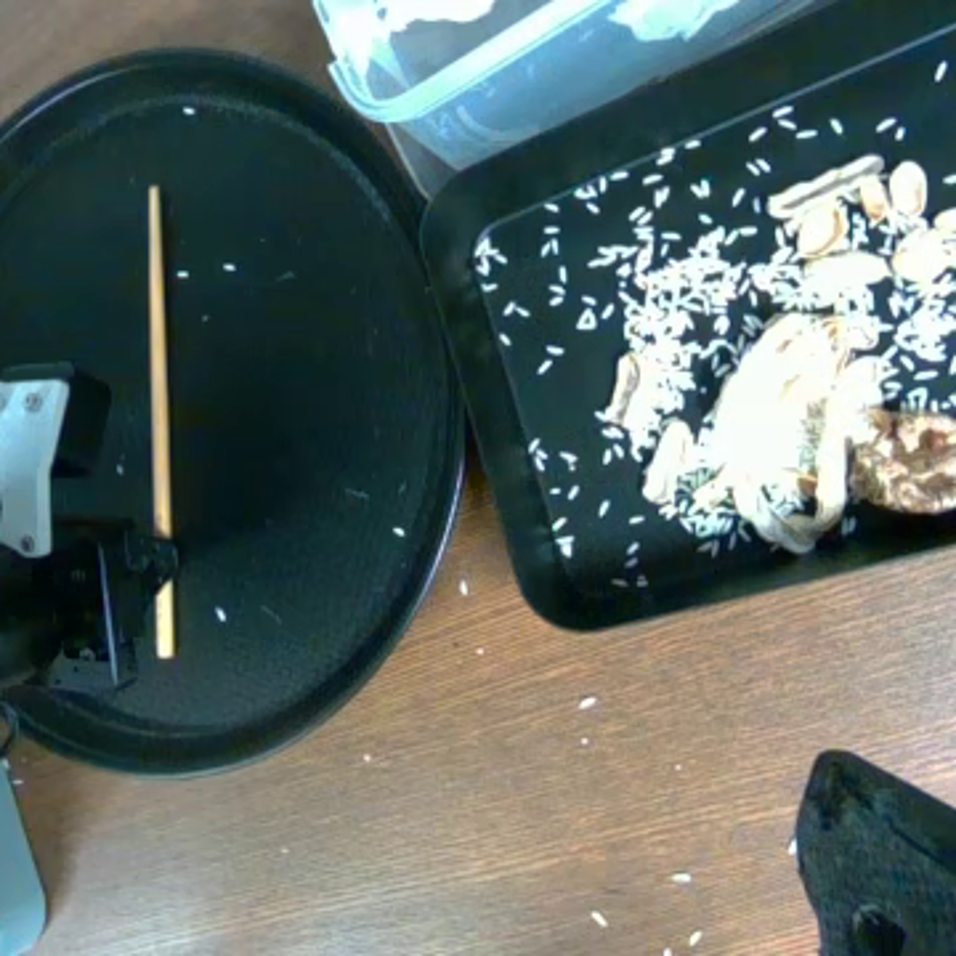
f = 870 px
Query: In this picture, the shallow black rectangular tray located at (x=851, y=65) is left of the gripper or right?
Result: right
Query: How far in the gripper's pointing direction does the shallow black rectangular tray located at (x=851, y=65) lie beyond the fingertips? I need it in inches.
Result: 11.2
